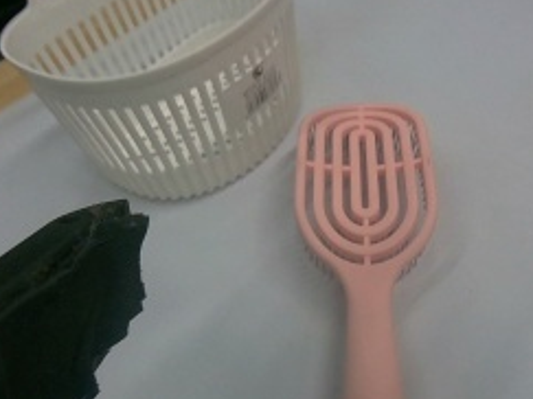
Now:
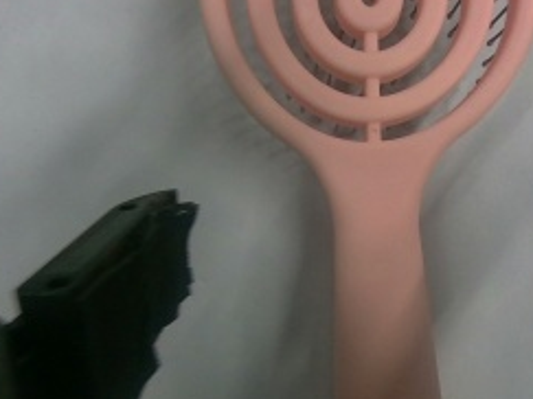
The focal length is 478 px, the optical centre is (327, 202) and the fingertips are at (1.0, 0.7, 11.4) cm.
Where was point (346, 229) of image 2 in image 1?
[353, 304]
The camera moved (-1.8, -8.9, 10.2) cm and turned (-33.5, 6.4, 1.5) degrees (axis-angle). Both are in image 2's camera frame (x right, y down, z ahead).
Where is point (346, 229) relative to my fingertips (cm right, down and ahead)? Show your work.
In image 1: (353, 304)
Lens distortion: small
Without the rotation = (353, 304) rotated by (33.5, -6.4, -1.5) degrees = (297, 14)
Shift in y = 14 - 229 = -215 px
Pixels from centre = 14 - 202 = -188 px
Depth = (focal length * move down - pixels from centre * move ahead) / shift = (478 * (-8.9) - (-188) * 10.2) / (-215) = (-4254.2 - (-1917.6)) / (-215) = -2336.6 / (-215) = 10.9 cm
Right of the camera = (x - centre x) * depth / focal length = (346 - 327) * 10.9 / 478 = 0.4 cm
Down from the camera = (y - centre y) * depth / focal length = (229 - 202) * 10.9 / 478 = 0.6 cm
From the fingertips = (right, down, depth) - fingertips = (0.4, 0.6, 10.9) - (1.0, 0.7, 11.4) = (-0.6, -0.1, -0.5) cm
If I closed now, would that point be between the fingertips? yes
